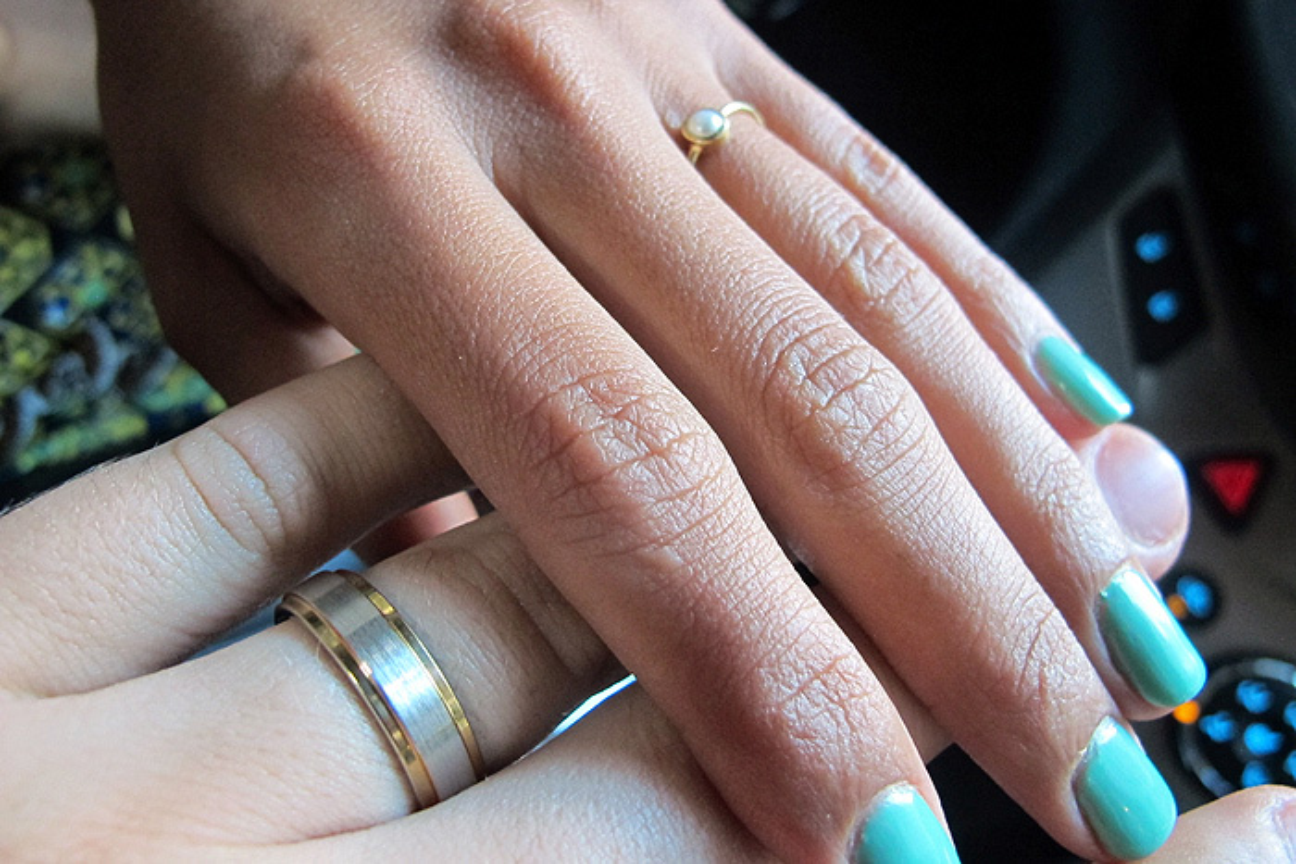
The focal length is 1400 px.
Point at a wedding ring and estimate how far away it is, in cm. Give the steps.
Position in the image: (391, 681)
Edges: (315, 574), (467, 787)
Apparent size = sqrt((467 - 315)^2 + (787 - 574)^2) = 262 px
True size: about 2.1 cm
Depth = focal length * true size / apparent size = 1400 * 2.1 / 262 = 11.2 cm
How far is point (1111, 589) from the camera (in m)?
0.129
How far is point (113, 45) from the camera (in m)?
0.149
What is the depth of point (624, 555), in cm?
11.2
